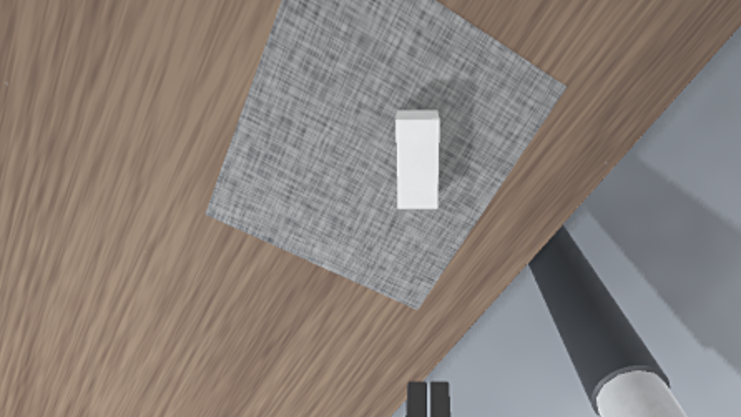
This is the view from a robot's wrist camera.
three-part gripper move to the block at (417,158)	0.3 inches to the left / 0.0 inches up / 10.2 inches forward.
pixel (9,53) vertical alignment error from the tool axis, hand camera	2.9 inches up.
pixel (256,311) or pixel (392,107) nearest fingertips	Pixel (392,107).
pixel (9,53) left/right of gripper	Left.
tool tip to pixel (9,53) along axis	11.3 inches.
